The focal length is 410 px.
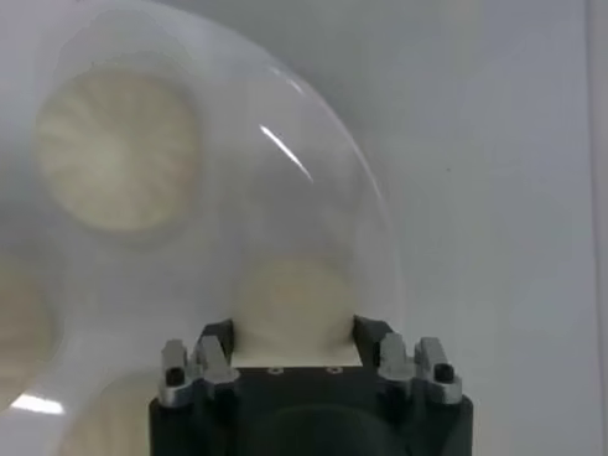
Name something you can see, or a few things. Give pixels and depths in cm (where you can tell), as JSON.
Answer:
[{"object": "plate", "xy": [364, 205], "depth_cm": 24.6}, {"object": "baozi", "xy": [292, 304]}]

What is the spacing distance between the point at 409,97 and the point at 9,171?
24.3 cm

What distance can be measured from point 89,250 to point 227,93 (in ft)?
0.399

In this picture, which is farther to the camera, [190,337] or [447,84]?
[447,84]

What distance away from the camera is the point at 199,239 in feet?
0.738

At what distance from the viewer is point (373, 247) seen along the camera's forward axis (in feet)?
0.808

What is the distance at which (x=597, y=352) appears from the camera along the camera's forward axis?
13.51 inches

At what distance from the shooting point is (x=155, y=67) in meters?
0.211

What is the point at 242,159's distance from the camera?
231 millimetres

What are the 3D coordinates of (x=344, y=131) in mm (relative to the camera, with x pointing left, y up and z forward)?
(-23, 56, 240)

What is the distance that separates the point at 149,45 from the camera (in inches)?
8.26

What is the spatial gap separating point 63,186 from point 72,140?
0.087 feet

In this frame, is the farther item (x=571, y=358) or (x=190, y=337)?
(x=571, y=358)

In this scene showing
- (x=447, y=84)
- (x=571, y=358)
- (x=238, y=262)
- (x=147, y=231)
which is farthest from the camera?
(x=571, y=358)

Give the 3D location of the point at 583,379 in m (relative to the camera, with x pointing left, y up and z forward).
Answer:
(-0.223, -0.121, 0.337)

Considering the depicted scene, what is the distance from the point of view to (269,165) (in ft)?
0.770

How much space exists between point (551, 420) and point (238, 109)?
327 millimetres

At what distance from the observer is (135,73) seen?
0.679 feet
